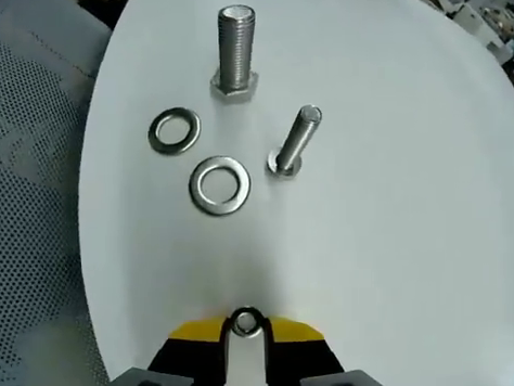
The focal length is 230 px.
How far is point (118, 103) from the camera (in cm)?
14.9
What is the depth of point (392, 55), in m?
0.17
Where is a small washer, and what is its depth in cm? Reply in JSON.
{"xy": [226, 207], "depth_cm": 13.6}
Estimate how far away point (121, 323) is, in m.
0.13
